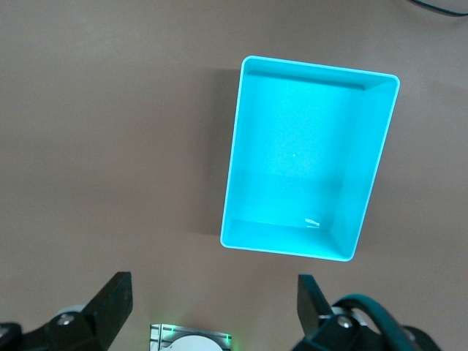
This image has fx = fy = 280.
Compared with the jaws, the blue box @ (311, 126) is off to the right.
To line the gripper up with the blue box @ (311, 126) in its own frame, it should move 159 mm right and 112 mm up.
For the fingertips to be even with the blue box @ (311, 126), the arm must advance 394 mm.
